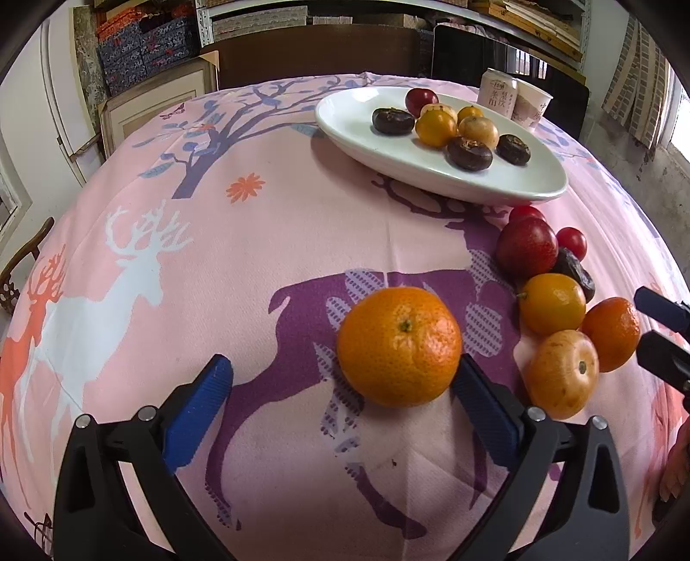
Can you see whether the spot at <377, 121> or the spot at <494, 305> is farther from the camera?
spot at <377, 121>
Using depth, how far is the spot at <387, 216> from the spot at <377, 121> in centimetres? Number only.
12.5
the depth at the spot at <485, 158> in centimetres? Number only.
18.2
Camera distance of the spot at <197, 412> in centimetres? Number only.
7.6
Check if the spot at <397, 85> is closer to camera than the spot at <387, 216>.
no
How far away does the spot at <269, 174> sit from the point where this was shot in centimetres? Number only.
19.5
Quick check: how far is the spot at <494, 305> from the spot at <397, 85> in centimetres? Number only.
45.7
